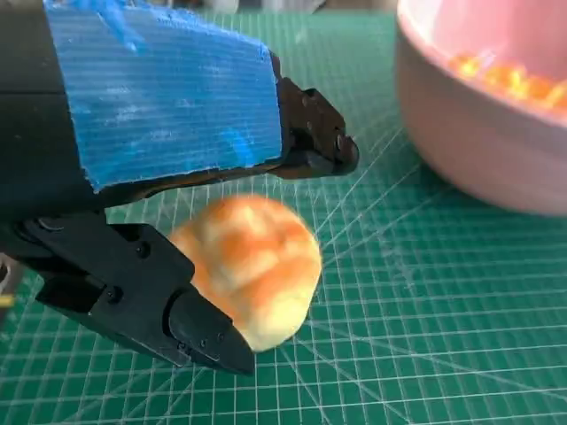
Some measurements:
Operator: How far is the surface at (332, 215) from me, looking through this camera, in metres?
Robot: Estimated at 0.219 metres.
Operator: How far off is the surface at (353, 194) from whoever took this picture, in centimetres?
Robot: Around 23.0 centimetres.
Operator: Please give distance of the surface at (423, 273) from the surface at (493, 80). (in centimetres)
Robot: Approximately 12.6 centimetres.
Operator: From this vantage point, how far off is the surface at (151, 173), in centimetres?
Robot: I'd say 6.1 centimetres.
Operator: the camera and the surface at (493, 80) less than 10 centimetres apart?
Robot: no
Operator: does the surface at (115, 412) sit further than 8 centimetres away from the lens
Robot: yes
